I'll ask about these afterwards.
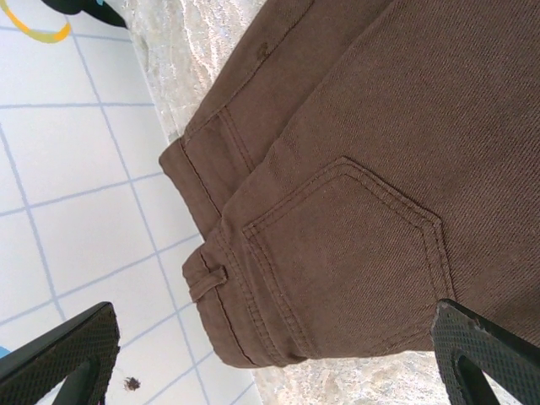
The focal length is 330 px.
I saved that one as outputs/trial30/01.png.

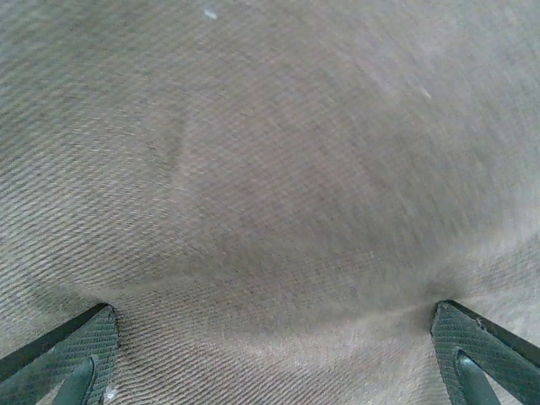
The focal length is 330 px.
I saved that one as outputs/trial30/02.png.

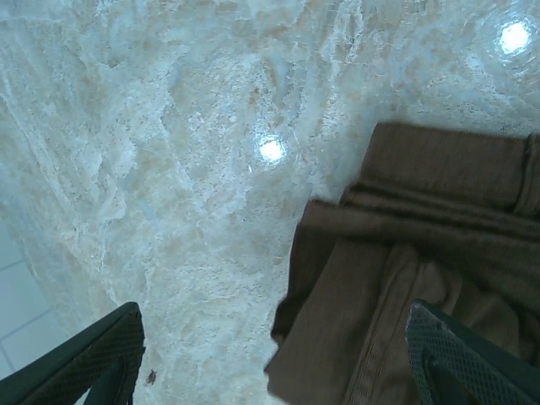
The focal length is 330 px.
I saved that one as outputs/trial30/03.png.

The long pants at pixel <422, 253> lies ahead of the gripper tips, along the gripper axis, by 0.094m.
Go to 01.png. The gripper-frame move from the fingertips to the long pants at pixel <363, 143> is 0.051m right, 0.020m up and 0.112m forward.
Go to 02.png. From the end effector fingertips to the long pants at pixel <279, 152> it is 0.048m.
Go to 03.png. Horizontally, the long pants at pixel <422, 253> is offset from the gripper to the right.
